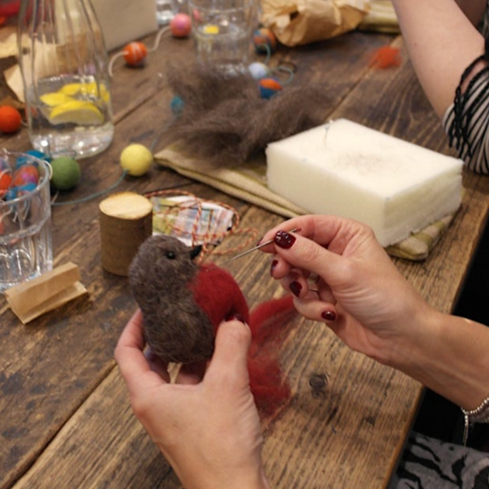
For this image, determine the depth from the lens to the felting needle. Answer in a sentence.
The estimated depth of the felting needle from the camera is 0.727 meters.

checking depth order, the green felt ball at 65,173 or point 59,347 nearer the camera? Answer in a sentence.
Out of the green felt ball at 65,173 and point 59,347, closest to the camera is point 59,347.

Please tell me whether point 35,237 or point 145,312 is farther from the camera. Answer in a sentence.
Of point 35,237 and point 145,312, the more remote from the camera is point 35,237.

